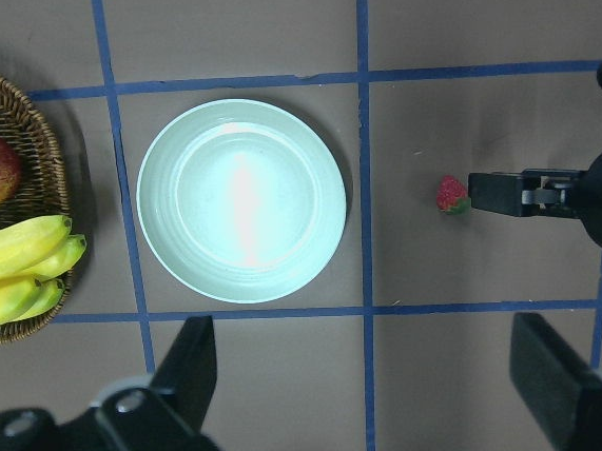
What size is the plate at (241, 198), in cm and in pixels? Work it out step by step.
True size ≈ 19.7 cm
Edge pixels: (166, 126), (315, 275)
Size in the image = √((315 − 166)² + (275 − 126)²) = 211 px
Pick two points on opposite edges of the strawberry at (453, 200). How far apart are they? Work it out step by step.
True size ≈ 3.5 cm
Edge pixels: (453, 177), (453, 214)
Size in the image = 214 − 177 = 37 px
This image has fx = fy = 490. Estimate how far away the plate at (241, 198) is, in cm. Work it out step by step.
Distance = focal length × true size ÷ size in the image = 490 × 19.7 ÷ 211 = 45.7 cm
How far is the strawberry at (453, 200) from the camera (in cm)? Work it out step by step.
Distance = focal length × true size ÷ size in the image = 490 × 3.5 ÷ 37 = 46.4 cm
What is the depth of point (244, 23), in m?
0.446
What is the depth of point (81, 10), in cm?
44.7
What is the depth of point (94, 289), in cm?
51.7
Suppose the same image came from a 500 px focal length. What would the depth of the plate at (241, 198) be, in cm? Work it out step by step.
Distance = focal length × true size ÷ size in the image = 500 × 19.7 ÷ 211 = 46.7 cm
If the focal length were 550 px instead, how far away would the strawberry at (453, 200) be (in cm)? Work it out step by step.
Distance = focal length × true size ÷ size in the image = 550 × 3.5 ÷ 37 = 52.0 cm
